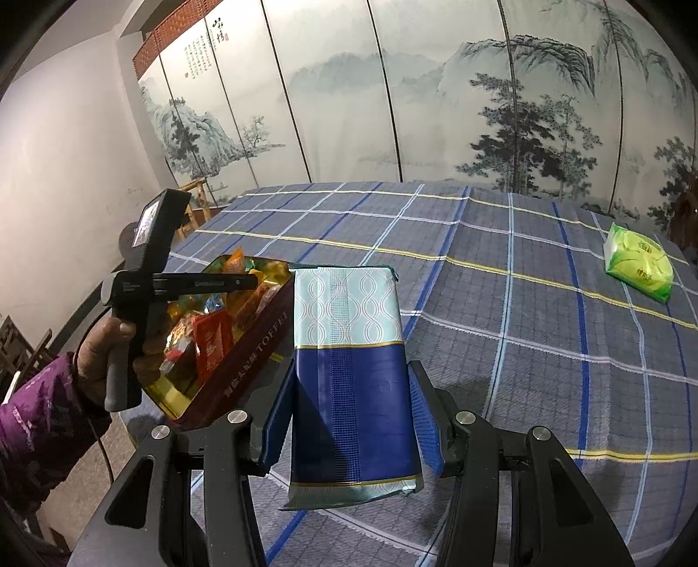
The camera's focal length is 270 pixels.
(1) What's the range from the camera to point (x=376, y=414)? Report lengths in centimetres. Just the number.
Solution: 10.0
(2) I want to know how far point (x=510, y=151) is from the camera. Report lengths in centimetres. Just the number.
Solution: 77.5
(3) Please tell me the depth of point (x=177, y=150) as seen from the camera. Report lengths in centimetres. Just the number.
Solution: 157.1
